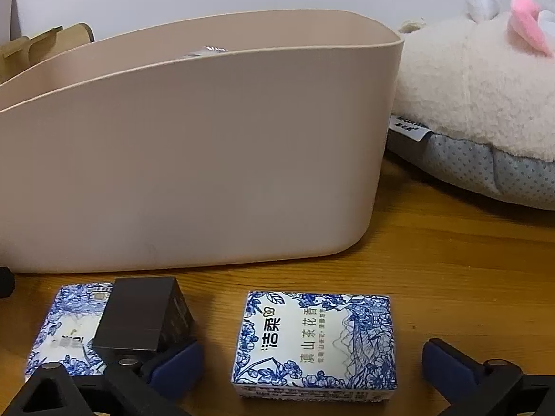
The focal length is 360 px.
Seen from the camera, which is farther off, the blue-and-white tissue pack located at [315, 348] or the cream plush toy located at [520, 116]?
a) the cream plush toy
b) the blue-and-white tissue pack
a
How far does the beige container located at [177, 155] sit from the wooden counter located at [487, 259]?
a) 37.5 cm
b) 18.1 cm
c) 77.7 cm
b
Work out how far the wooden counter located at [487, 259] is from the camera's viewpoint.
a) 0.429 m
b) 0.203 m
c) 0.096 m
b
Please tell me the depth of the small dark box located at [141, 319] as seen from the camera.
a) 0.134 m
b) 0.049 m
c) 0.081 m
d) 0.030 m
a
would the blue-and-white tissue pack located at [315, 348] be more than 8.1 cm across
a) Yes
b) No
b
